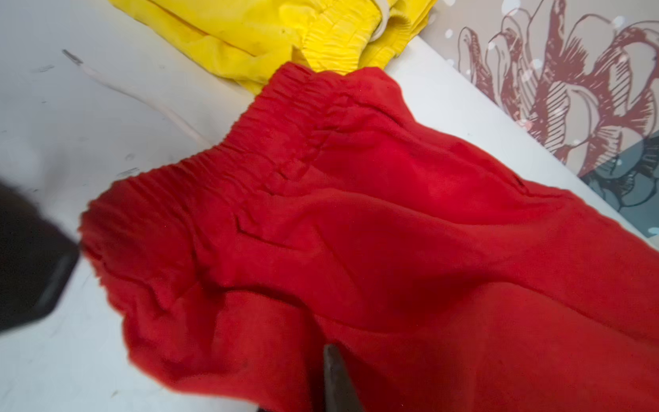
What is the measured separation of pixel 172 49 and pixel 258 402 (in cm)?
24.3

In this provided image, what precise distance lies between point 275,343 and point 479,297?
10.9 cm

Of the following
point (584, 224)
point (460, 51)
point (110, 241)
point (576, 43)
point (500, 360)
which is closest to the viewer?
point (110, 241)

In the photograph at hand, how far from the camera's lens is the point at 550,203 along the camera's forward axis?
0.18 m

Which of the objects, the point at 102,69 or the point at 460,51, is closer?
the point at 102,69

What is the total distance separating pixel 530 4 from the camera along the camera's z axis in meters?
0.31

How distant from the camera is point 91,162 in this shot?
147 millimetres

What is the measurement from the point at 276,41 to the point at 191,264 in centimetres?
17.1

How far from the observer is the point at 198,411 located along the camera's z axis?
11.4cm

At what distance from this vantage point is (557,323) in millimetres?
146

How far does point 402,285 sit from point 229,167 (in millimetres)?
100

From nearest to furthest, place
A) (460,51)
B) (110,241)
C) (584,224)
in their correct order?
(110,241) < (584,224) < (460,51)

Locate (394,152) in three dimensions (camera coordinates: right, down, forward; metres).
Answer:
(0.038, -0.029, 0.160)

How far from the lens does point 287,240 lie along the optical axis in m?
0.12

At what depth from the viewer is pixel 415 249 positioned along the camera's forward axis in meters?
0.14

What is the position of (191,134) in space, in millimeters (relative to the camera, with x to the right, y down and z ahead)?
(-96, -46, 177)

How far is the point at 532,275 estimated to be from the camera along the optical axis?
15.9cm

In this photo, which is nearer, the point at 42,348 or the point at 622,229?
the point at 42,348

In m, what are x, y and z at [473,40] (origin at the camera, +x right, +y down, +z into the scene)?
(0.182, -0.198, 0.356)

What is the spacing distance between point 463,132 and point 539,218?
131mm

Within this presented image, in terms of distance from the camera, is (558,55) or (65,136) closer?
(65,136)

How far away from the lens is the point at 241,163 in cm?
12.4

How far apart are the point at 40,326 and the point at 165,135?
114 mm
